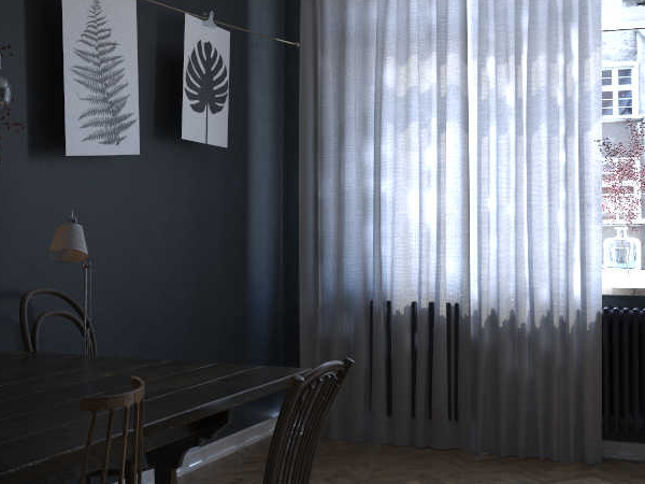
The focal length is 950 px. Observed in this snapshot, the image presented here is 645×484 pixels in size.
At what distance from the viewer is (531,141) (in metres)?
4.60

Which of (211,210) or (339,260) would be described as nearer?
(211,210)

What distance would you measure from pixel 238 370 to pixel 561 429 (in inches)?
92.4

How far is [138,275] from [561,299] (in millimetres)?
2000

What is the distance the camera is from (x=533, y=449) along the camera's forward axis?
15.4 feet

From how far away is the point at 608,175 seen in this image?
454cm

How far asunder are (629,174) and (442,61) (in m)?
1.09

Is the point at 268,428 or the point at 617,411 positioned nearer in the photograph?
the point at 617,411

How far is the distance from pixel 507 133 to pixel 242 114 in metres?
1.38

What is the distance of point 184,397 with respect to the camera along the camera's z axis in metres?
2.38

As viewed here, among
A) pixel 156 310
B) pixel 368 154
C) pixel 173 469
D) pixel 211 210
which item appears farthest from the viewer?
pixel 368 154

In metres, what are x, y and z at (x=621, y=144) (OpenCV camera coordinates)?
(1.41, -0.46, 4.40)

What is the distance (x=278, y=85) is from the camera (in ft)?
17.6

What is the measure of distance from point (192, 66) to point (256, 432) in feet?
6.49

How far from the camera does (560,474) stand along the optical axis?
436cm

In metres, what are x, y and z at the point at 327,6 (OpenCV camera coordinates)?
(0.03, -1.27, 5.12)

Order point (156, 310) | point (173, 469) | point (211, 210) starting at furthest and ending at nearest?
point (211, 210) → point (156, 310) → point (173, 469)

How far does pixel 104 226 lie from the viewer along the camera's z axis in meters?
3.95

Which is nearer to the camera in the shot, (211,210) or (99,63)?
(99,63)

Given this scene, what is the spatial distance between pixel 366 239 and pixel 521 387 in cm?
111

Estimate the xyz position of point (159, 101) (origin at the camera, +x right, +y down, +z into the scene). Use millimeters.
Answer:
(-729, -630, 4291)

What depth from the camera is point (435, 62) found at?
4886 millimetres

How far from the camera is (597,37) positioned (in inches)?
178
